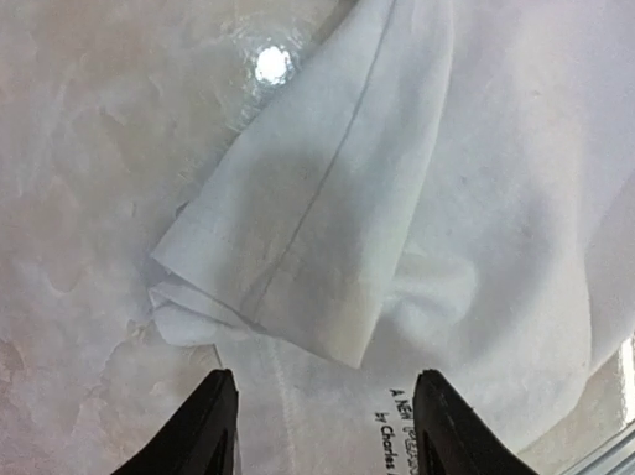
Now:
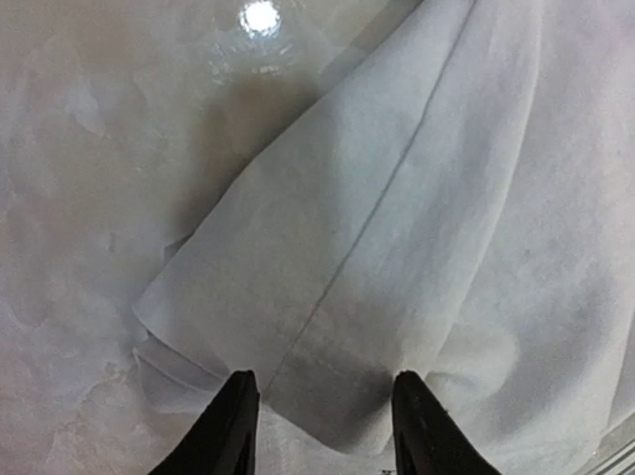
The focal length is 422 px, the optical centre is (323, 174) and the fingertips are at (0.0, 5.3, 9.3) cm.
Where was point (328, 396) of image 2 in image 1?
[306, 308]
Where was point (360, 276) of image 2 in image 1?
[326, 207]
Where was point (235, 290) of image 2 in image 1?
[230, 225]
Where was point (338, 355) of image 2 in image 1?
[312, 272]
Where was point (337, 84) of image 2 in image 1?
[300, 69]
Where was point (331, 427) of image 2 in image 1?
[310, 334]
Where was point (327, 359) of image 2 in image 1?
[303, 276]
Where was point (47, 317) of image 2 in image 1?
[79, 281]
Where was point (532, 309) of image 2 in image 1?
[481, 233]
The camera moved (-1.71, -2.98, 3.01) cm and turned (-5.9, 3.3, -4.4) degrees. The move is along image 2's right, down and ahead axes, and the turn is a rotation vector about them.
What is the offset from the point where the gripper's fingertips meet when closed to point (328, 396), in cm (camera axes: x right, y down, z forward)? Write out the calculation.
Same point in image 1: (306, 308)
Lens distortion: too large to triangulate
Depth by eye ~ 9.9 cm
Right of the camera ~ 0.1 cm
Down from the camera ~ 5.8 cm
Offset = (right, down, depth) - fingertips = (0.1, 5.8, 9.9) - (0.0, 5.3, 9.3) = (0.1, 0.5, 0.6) cm
Would closing now pinch that exact spot? yes
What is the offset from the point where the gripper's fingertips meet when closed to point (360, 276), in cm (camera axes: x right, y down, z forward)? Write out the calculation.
Same point in image 1: (326, 207)
Lens distortion: small
With the camera's turn undone = (326, 207) rotated by (5.9, -3.3, 4.4) degrees = (301, 163)
Disparity in y = 163 - 276 = -113 px
Pixels from centre = 163 - 174 = -11 px
Depth = (focal length * move down - pixels from centre * move ahead) / disparity = (422 * (-2.98) - (-11) * 3.01) / (-113) = (-1257.56 - (-33.11)) / (-113) = -1224.45 / (-113) = 10.8 cm
Right of the camera = (x - centre x) * depth / focal length = (360 - 323) * 10.8 / 422 = 0.9 cm
Down from the camera = (y - centre y) * depth / focal length = (276 - 174) * 10.8 / 422 = 2.6 cm
Offset = (right, down, depth) - fingertips = (0.9, 2.6, 10.8) - (0.0, 5.3, 9.3) = (0.9, -2.7, 1.5) cm
Would closing now pinch that exact spot? no
